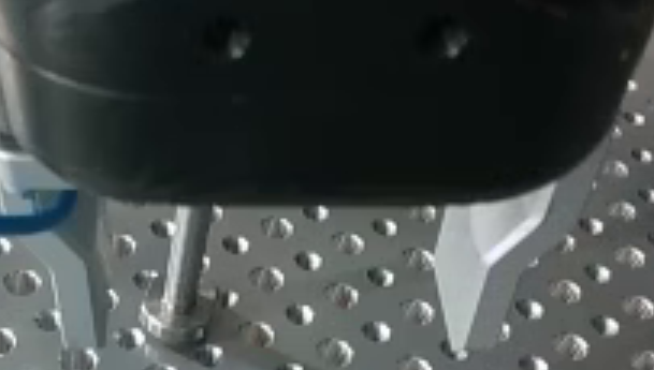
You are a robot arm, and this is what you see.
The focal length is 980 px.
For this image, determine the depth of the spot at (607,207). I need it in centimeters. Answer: 30.6
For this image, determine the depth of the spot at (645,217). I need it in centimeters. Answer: 30.5
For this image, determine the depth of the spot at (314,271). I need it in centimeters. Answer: 26.0
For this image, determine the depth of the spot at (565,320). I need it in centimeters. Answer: 26.7
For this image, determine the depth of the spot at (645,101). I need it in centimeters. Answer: 35.3
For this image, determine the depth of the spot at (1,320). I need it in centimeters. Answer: 22.6
